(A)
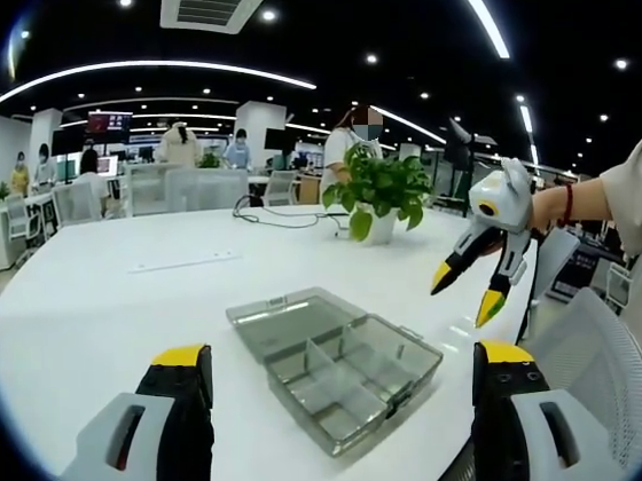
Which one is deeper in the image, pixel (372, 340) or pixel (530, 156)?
pixel (530, 156)
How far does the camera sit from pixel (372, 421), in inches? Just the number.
6.0
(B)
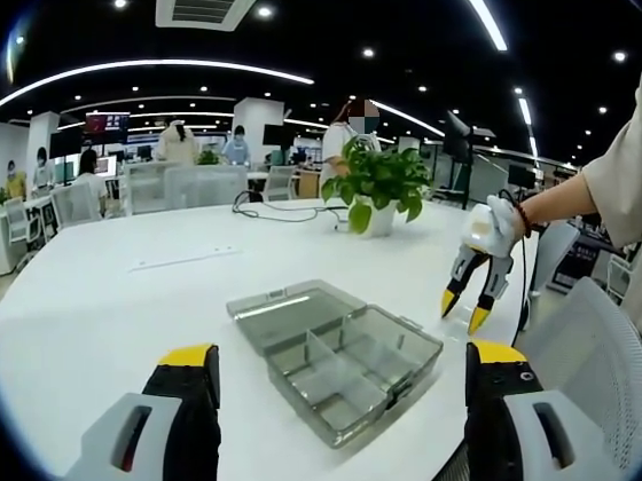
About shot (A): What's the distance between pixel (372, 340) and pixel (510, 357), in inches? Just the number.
9.7
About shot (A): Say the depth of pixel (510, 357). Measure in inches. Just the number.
2.7
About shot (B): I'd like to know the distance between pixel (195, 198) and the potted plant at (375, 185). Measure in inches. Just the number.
33.1
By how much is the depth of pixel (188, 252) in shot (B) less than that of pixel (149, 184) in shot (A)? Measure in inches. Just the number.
34.1
